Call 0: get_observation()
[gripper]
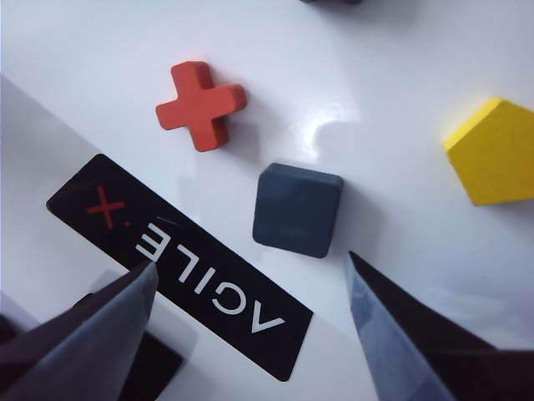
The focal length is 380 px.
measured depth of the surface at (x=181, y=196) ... 17.3 cm
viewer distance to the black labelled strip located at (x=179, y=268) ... 23.5 cm
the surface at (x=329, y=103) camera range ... 14.1 cm
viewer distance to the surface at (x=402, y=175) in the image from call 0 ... 14.4 cm
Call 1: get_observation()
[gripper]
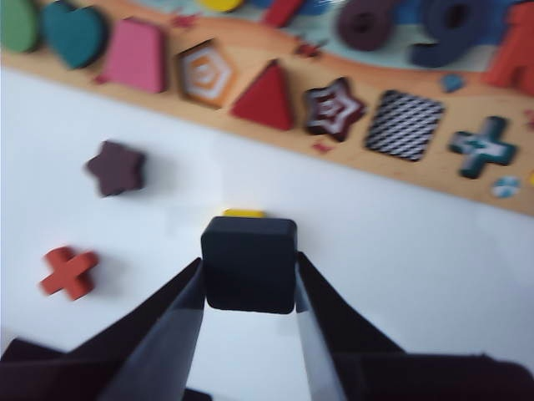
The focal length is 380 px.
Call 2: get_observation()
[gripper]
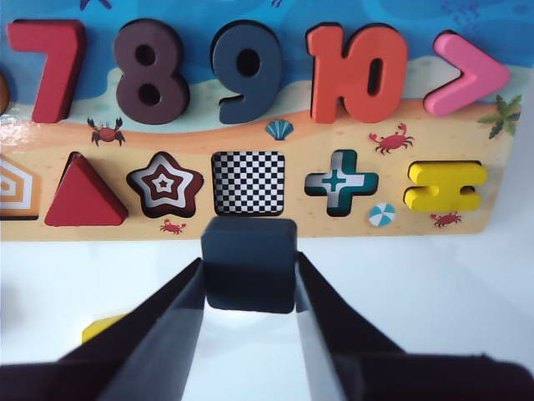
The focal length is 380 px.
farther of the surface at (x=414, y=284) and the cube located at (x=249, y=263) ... The surface at (x=414, y=284)
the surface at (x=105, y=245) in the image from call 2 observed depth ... 19.6 cm
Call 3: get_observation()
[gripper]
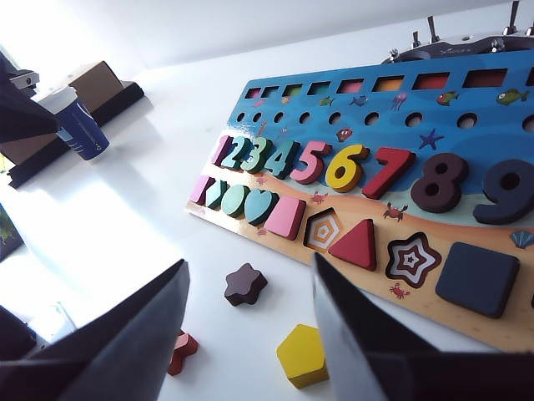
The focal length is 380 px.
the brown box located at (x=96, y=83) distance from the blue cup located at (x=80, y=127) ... 29.4 cm
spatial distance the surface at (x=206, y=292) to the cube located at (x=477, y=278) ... 22.4 cm
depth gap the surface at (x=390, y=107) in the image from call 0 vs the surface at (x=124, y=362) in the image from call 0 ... 3.4 cm
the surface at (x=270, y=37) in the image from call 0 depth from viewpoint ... 13.8 cm
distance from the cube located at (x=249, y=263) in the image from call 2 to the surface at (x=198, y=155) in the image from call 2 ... 6.7 cm
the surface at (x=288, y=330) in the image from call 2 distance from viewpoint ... 20.7 cm
